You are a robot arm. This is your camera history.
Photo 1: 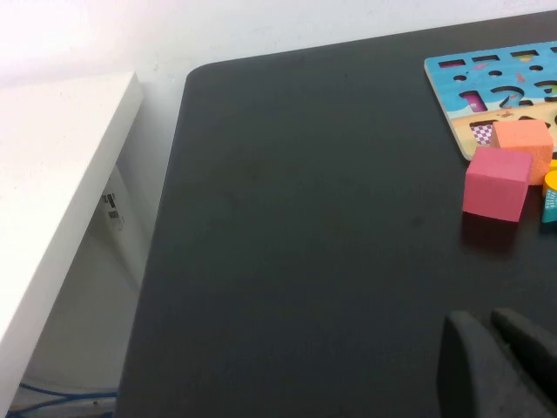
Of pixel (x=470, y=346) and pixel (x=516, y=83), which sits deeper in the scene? Pixel (x=516, y=83) is the farther one.
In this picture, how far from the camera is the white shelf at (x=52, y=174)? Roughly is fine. The depth is 439 millimeters.
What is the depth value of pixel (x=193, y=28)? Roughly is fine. 558 millimeters, roughly.
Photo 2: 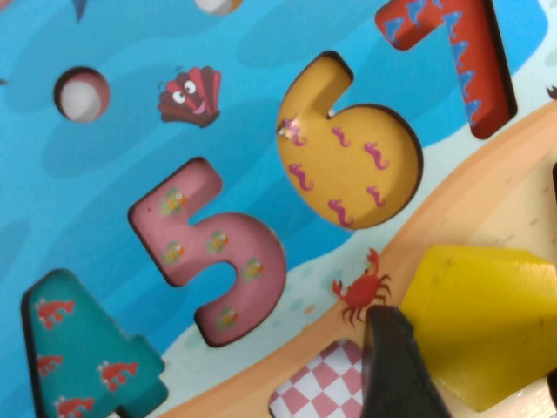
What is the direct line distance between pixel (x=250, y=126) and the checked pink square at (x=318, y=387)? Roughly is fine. That's roughly 85 millimeters.
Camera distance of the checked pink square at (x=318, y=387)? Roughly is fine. Its depth is about 167 millimeters.
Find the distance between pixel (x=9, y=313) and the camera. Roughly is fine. It's about 162 millimeters away.
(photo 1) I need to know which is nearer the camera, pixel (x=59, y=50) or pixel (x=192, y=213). It looks like pixel (x=192, y=213) is nearer.
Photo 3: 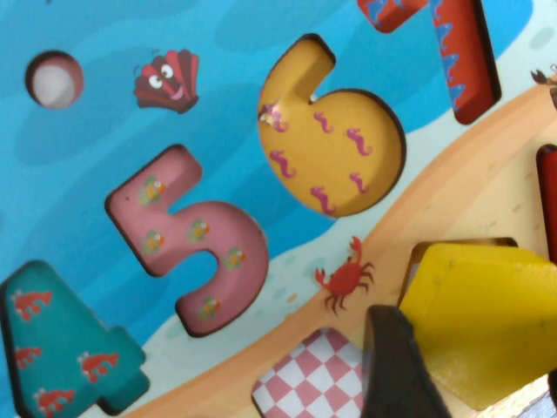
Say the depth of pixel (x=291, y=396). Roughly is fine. Roughly 166 millimeters.
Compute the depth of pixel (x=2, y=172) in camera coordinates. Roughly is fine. Approximately 157 millimeters.
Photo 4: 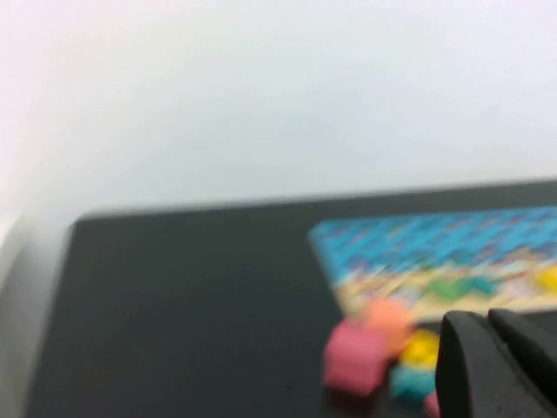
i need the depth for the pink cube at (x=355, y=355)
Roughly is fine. Estimated at 359 millimeters.
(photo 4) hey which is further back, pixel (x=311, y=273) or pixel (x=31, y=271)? pixel (x=31, y=271)
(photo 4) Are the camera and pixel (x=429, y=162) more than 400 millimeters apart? yes
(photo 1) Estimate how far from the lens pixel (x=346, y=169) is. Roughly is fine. Its depth is about 397 millimeters.
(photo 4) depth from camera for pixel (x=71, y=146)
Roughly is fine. That's 564 millimeters.
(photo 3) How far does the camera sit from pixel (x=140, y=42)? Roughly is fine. 159 millimeters from the camera.
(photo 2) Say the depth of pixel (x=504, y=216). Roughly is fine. Looks like 167 millimeters.
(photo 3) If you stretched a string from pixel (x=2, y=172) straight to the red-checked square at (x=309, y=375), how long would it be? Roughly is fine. Estimated: 111 millimeters.
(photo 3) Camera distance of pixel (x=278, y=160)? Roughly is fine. The camera is 165 millimeters from pixel (x=278, y=160).
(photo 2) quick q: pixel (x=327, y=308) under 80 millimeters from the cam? no
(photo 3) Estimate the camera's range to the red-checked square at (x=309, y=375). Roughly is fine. Depth: 166 millimeters.
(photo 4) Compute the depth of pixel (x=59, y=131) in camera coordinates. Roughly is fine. Approximately 555 millimeters.
